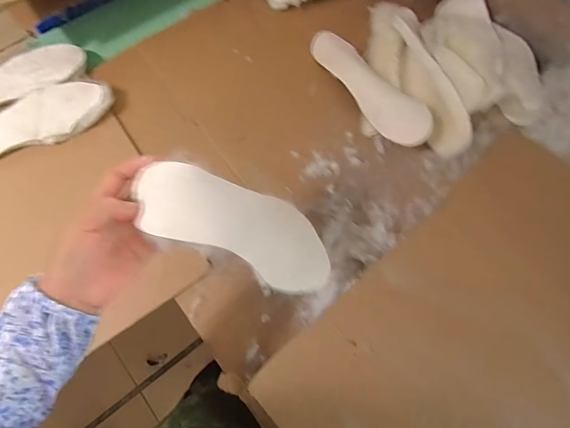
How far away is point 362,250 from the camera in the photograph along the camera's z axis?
54.1cm

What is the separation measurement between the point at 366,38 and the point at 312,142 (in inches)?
9.12

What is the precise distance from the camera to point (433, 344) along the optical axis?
1.683ft

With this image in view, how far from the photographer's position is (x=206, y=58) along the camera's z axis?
635 mm

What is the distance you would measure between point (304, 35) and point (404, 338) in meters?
0.535

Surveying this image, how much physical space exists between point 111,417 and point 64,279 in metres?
1.069

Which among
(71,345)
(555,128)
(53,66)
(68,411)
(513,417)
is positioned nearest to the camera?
(71,345)

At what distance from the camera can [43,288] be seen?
277 millimetres

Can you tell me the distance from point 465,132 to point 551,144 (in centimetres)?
14.2

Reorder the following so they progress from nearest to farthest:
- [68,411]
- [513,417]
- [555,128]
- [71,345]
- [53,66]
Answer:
[71,345] → [513,417] → [555,128] → [53,66] → [68,411]

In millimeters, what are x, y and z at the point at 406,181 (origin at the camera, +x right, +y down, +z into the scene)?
(192, -51, 585)

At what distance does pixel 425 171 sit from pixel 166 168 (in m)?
0.428

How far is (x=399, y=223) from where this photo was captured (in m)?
0.559

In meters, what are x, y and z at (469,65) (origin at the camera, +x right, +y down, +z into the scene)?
(0.278, -0.224, 0.558)

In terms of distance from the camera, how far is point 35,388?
11.04 inches

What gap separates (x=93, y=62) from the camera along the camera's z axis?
64.5 centimetres

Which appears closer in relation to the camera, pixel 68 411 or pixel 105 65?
pixel 105 65

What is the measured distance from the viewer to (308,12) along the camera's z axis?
2.257 ft

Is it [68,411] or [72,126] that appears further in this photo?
[68,411]

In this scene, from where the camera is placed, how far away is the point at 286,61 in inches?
25.11

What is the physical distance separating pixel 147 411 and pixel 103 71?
0.985 m

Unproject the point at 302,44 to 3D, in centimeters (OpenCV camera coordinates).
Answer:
(3.1, -30.5, 65.7)

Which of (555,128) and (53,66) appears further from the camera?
(53,66)
